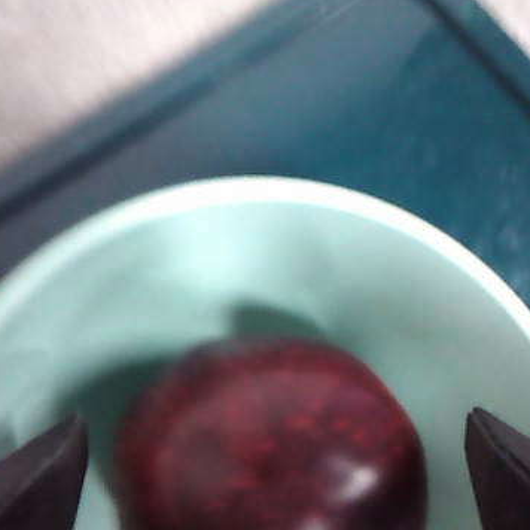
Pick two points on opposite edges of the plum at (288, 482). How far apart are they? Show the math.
Actual span: about 5.7 cm
Edges: (116, 482), (426, 482)
Apparent span = 426 - 116 = 310 px
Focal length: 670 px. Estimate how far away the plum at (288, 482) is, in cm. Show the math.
Distance from the camera = focal length * actual span / apparent span = 670 * 5.7 / 310 = 12.3 cm
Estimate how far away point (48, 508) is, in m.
0.10
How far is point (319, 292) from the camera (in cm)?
16.5
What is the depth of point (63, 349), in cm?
14.5
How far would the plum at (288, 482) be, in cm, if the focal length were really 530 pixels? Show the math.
Distance from the camera = focal length * actual span / apparent span = 530 * 5.7 / 310 = 9.7 cm
